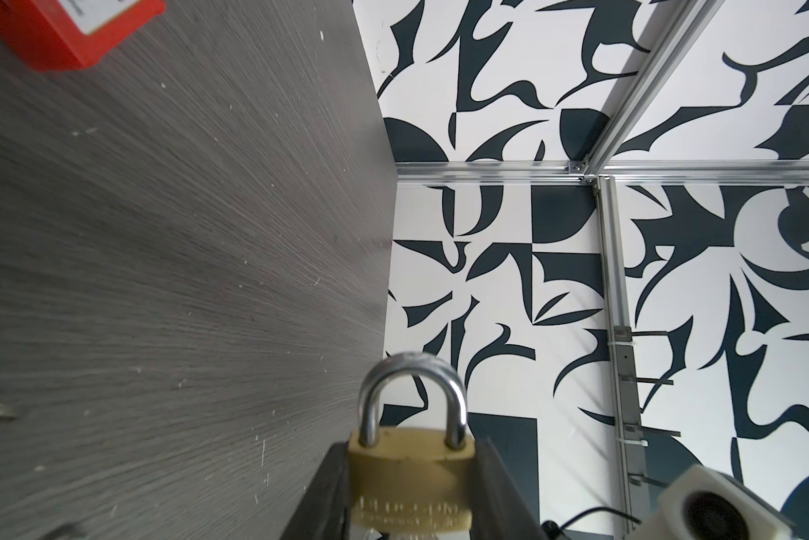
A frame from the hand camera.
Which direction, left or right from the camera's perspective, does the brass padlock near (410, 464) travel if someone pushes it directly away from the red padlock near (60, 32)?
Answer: Right
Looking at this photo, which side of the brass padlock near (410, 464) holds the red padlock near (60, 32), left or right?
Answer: Left
